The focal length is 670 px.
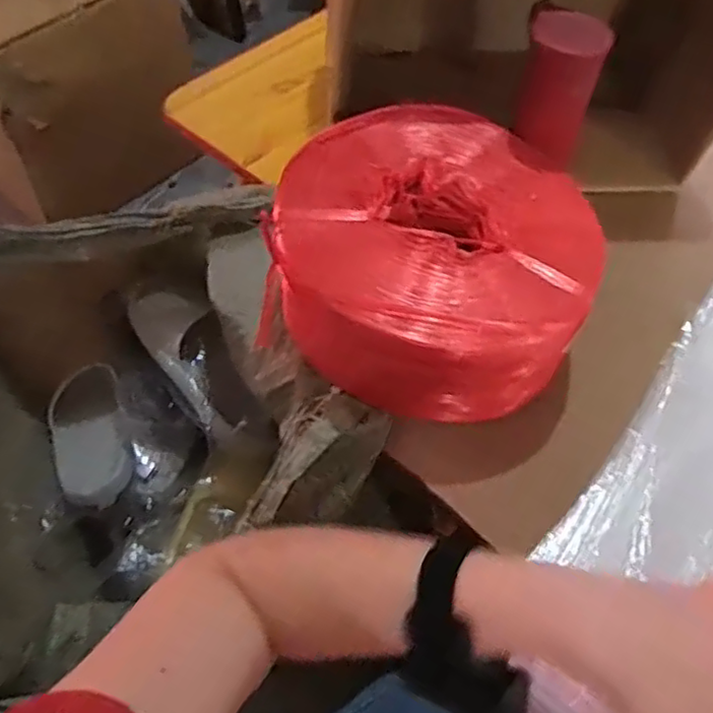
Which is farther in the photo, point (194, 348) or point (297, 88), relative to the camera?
point (297, 88)

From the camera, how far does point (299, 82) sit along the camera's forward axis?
921 millimetres

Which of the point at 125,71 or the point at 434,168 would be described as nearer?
the point at 434,168

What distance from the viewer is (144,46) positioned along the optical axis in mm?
1578

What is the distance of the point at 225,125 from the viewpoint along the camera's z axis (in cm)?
85.3

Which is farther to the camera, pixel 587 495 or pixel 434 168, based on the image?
pixel 434 168

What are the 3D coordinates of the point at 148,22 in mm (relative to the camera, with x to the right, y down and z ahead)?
(-481, -773, 1543)

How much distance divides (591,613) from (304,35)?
2.988 ft

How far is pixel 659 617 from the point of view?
1.075 feet

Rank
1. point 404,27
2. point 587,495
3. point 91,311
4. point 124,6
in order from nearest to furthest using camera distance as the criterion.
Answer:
point 587,495 < point 404,27 < point 91,311 < point 124,6

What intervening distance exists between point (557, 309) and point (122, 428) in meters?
0.548

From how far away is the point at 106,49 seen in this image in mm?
1463

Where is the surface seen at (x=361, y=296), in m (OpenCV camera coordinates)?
(0.004, -0.050, 0.554)

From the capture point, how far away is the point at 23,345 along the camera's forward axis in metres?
0.984

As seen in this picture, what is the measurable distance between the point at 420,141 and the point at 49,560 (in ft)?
1.840

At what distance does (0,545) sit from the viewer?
2.060 feet

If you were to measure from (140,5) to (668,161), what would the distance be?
48.82 inches

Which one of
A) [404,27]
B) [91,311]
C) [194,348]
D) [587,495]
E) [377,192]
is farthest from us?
[91,311]

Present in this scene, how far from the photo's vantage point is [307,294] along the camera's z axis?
22.25 inches

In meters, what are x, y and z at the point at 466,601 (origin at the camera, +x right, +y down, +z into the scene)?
(0.056, 0.126, 0.341)

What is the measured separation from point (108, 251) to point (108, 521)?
0.322m

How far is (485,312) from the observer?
1.699ft

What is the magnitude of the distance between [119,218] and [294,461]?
0.357 meters
